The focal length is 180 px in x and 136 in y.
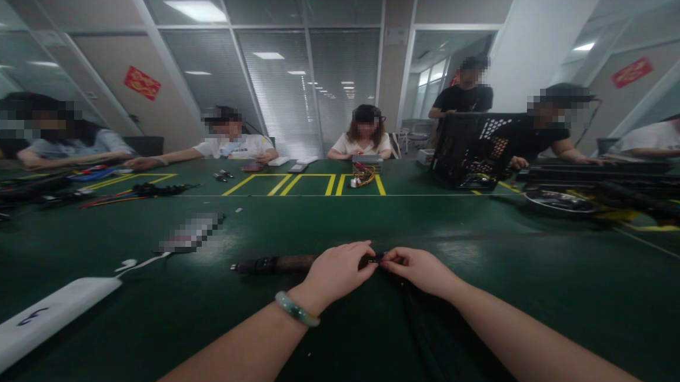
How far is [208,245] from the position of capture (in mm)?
463

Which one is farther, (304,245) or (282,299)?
(304,245)

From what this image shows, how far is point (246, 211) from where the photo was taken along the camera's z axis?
0.611m

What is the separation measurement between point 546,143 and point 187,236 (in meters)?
2.040

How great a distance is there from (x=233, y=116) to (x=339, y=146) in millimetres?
789

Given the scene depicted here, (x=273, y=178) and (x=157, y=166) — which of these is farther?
(x=157, y=166)

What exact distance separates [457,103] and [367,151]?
1.115m

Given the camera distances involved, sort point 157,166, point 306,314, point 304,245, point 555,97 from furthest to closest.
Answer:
1. point 157,166
2. point 555,97
3. point 304,245
4. point 306,314

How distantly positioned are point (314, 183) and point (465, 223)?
1.943ft

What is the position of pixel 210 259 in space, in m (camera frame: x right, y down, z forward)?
(-0.278, 0.197, 0.412)

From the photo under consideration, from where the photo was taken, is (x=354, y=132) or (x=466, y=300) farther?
(x=354, y=132)

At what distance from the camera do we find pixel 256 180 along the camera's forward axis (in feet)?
2.894

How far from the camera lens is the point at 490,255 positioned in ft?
1.295

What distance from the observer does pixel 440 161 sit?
2.657ft

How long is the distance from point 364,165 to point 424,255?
0.615 metres

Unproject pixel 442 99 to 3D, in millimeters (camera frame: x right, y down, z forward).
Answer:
(965, -1147, 1668)

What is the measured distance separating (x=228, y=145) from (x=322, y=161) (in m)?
0.685

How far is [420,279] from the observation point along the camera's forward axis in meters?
0.279

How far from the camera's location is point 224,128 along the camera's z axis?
4.468ft

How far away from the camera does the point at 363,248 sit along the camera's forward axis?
0.326 meters

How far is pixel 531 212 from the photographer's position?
507 mm

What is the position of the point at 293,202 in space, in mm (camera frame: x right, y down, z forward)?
(-161, 54, 657)

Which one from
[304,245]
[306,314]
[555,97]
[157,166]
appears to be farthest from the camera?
[157,166]
